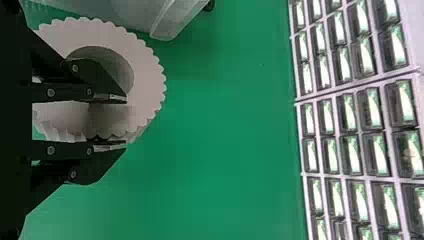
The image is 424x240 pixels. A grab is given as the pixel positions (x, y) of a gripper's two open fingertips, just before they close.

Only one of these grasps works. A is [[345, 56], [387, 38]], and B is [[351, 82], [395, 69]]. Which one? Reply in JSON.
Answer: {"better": "A", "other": "slips"}

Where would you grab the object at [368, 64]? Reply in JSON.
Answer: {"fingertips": [[364, 33], [369, 77]]}

